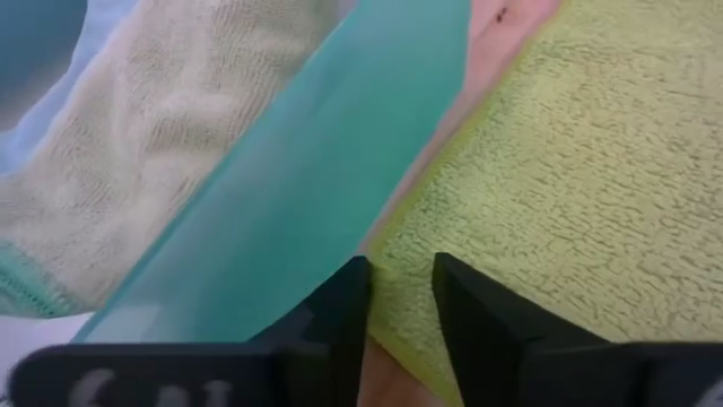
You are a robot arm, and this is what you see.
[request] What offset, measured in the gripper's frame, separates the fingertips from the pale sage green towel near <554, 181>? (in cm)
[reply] right: 4.8 centimeters; up: 2.4 centimeters; forward: 1.2 centimeters
